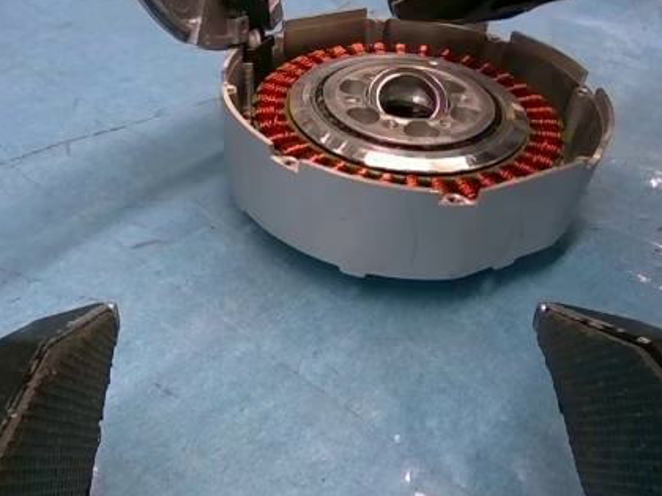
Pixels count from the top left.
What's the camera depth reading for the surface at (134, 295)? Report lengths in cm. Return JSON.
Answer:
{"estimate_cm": 13.4}
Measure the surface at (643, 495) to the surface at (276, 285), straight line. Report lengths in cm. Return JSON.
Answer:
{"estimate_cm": 8.4}
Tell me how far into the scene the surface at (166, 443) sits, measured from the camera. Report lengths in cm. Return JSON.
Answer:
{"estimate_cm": 10.8}
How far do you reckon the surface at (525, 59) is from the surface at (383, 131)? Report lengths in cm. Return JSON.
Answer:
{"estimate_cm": 5.5}
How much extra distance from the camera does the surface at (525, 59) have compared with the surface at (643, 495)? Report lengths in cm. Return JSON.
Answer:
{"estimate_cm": 9.7}
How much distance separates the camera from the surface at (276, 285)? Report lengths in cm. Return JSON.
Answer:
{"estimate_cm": 14.1}
